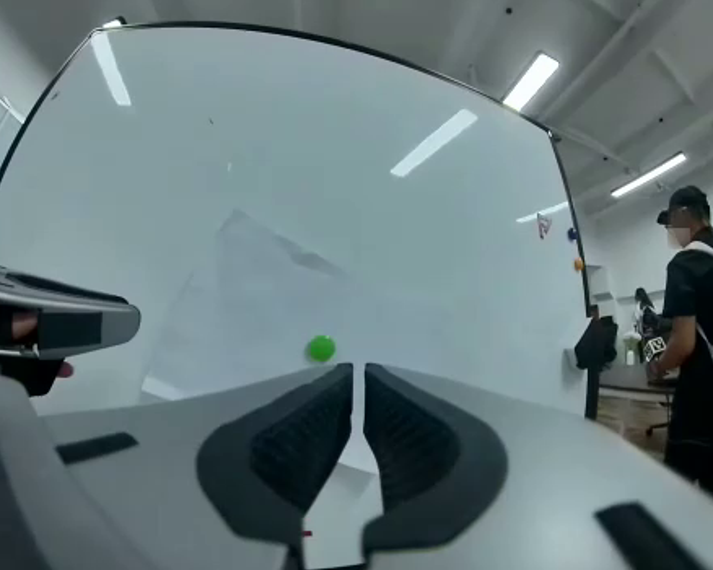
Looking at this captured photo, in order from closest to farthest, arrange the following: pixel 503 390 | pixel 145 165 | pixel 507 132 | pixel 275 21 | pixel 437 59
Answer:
pixel 145 165 < pixel 503 390 < pixel 507 132 < pixel 275 21 < pixel 437 59

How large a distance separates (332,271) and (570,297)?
51.5cm

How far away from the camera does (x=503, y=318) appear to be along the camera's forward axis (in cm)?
37.3

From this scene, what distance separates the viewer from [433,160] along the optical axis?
14.66 inches

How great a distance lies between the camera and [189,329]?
248 mm

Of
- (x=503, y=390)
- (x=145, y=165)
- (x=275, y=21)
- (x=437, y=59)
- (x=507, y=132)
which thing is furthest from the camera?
(x=437, y=59)

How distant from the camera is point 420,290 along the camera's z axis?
0.333 m

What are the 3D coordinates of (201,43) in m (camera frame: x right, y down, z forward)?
(-0.294, -0.435, 0.273)

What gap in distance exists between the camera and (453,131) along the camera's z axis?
0.399 meters

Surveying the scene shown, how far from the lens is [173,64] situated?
257 mm

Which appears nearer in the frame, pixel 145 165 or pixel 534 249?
pixel 145 165

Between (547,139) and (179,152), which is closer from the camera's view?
(179,152)

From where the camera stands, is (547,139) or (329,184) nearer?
(329,184)

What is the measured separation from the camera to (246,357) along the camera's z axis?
0.263 metres

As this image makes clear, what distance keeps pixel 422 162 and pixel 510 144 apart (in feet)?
0.923

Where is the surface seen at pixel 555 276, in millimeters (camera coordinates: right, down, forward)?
(412, -5, 432)

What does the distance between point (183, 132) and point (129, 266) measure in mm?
198

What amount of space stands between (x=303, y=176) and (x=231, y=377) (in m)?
0.264

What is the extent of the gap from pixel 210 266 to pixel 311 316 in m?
0.133

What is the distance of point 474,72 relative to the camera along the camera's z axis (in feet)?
6.264

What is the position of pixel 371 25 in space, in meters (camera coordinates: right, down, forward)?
(0.168, -2.541, 1.623)

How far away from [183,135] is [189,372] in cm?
31.1

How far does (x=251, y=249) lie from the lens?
277 millimetres
